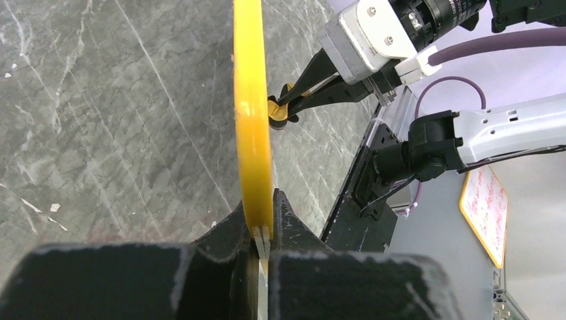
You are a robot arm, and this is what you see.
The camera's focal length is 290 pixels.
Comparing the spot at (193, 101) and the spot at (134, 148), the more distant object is the spot at (193, 101).
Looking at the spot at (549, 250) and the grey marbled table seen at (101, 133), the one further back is the spot at (549, 250).
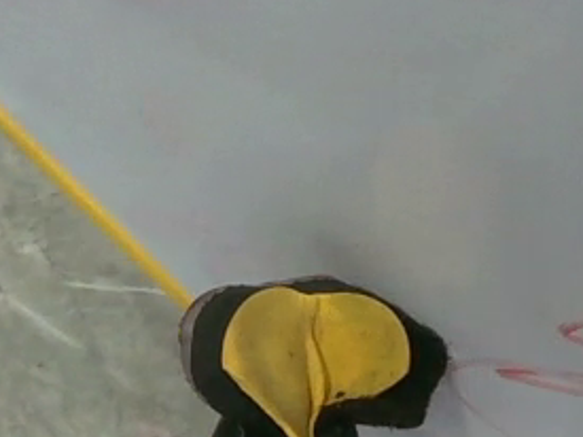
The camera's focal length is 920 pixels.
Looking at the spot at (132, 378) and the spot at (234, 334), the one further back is the spot at (132, 378).
